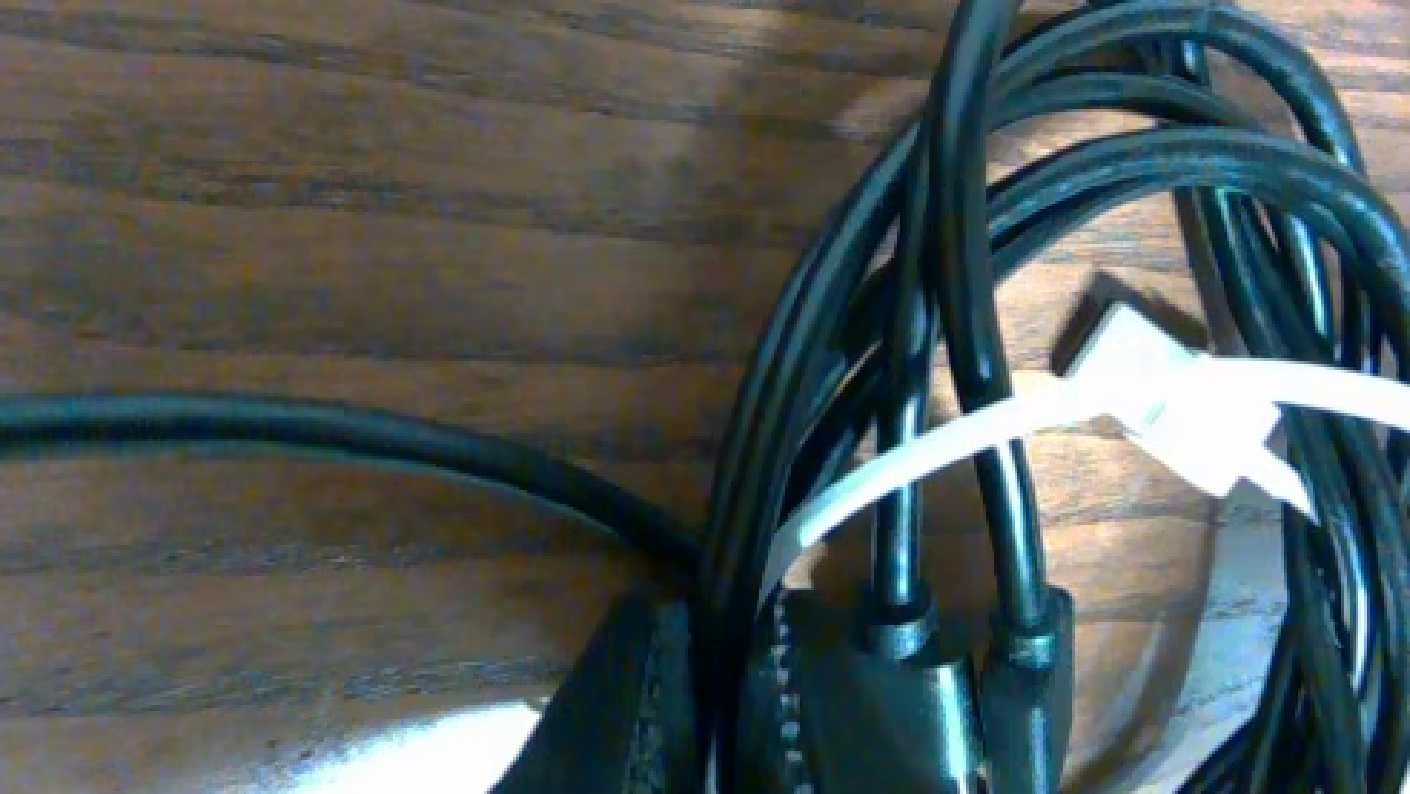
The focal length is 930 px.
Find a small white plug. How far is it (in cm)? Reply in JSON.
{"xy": [1199, 428], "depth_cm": 11.0}
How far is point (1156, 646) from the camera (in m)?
0.13
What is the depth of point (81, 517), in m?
0.07
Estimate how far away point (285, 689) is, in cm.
8.4
